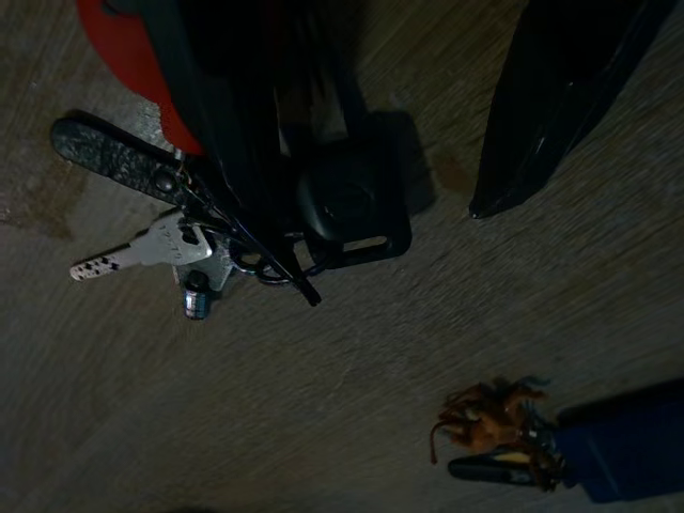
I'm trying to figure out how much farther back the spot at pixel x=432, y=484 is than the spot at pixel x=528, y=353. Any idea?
about 57 millimeters
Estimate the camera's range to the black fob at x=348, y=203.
about 110 millimeters
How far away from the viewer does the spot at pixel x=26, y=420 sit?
about 201 millimeters
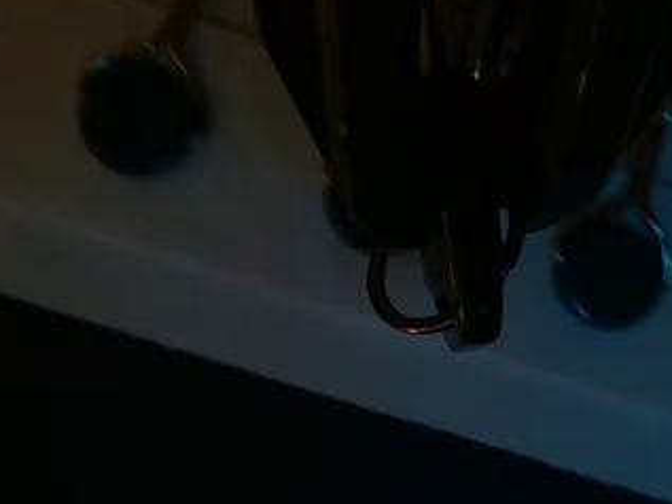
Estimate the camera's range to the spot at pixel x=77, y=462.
about 137 millimeters
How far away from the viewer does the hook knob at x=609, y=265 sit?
about 135 millimeters
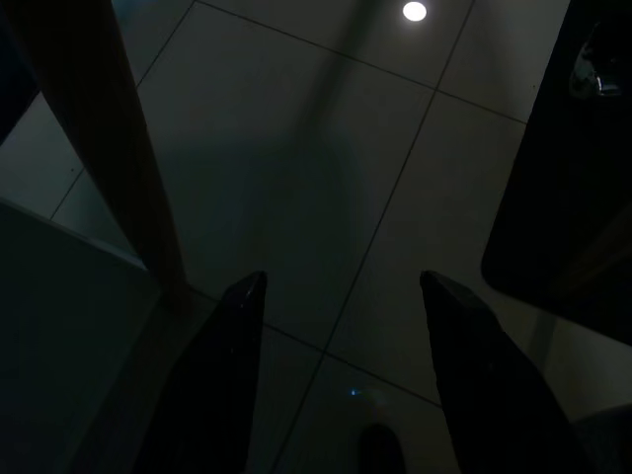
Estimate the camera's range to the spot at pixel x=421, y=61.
about 862 millimeters
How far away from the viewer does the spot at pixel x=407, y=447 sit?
about 650 millimeters
